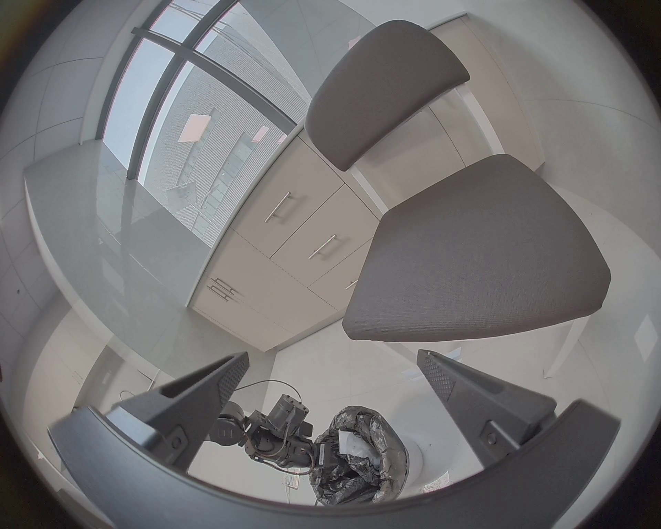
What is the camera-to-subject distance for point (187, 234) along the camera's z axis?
125.6cm

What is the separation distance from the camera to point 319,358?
945mm

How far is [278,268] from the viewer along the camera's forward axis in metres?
0.783

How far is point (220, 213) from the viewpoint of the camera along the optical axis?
1164 millimetres

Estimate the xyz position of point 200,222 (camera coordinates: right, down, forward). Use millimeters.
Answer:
(-1048, -335, 1220)

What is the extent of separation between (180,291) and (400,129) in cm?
150.6

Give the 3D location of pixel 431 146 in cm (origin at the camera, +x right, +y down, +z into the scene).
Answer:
(32.7, -38.3, 46.2)

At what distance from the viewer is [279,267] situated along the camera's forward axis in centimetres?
77.8

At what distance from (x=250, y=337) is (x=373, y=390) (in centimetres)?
92.1

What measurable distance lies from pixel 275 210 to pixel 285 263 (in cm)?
24.5

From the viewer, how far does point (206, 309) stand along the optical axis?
100.4cm

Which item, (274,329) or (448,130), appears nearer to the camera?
(448,130)

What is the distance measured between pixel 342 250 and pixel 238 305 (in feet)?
2.307

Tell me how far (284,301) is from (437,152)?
36.39 inches

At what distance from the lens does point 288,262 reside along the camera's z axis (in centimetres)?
76.1

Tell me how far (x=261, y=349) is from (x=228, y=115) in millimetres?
1608

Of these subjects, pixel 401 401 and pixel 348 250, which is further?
pixel 348 250

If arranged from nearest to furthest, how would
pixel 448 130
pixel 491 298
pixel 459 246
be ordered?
pixel 491 298 < pixel 459 246 < pixel 448 130

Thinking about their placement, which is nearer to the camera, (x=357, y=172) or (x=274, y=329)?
(x=357, y=172)

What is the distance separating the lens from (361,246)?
27.45 inches

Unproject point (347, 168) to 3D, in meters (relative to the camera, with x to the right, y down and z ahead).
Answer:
(0.048, -0.262, 0.449)

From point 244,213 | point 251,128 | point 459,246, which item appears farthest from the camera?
point 251,128

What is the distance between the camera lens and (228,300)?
3.071ft
